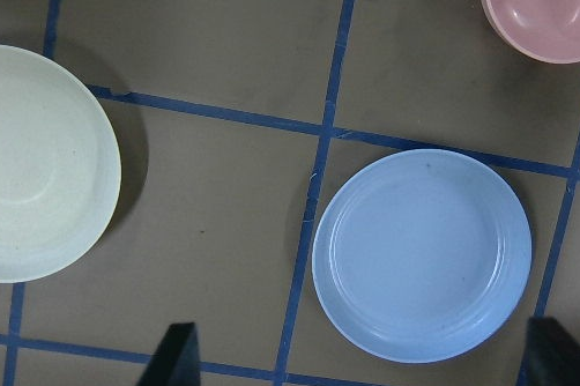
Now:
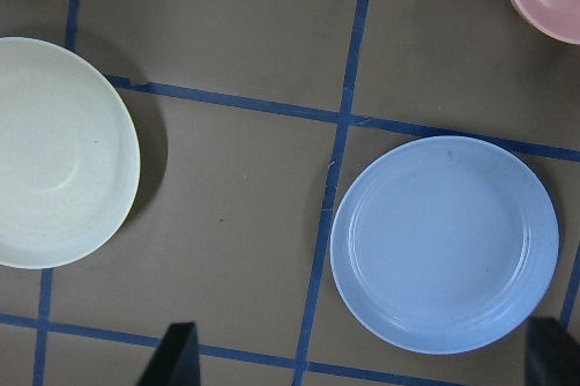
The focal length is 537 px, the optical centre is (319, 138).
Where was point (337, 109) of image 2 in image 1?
[320, 121]
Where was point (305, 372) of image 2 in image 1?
[284, 384]
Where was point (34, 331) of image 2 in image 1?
[3, 347]
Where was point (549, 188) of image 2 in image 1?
[522, 200]
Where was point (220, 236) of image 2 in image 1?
[200, 248]
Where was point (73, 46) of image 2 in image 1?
[52, 54]
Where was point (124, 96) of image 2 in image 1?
[105, 106]
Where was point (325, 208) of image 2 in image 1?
[306, 219]
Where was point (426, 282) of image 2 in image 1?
[405, 292]
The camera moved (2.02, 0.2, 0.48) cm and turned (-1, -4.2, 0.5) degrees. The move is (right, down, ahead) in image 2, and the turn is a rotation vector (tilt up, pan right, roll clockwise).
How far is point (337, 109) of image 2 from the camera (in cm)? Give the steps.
Match in image 1: (320, 121)
Lens distortion: small
With the camera's turn undone = (320, 121) rotated by (1, 4.2, -0.5) degrees = (359, 111)
Shift in x = 359 - 337 = 22 px
Pixels from centre = 359 - 319 = 40 px
Depth = (focal length * move right - pixels from centre * move ahead) / shift = (537 * 2.02 - 40 * 0.48) / 22 = (1084.74 - 19.2) / 22 = 1065.54 / 22 = 48.4 cm
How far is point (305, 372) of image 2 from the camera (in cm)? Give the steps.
Match in image 1: (284, 384)
Lens distortion: small
With the camera's turn undone = (284, 384) rotated by (1, 4.2, -0.5) degrees = (326, 372)
Shift in x = 326 - 305 = 21 px
Pixels from centre = 326 - 319 = 7 px
Depth = (focal length * move right - pixels from centre * move ahead) / shift = (537 * 2.02 - 7 * 0.48) / 21 = (1084.74 - 3.36) / 21 = 1081.38 / 21 = 51.5 cm
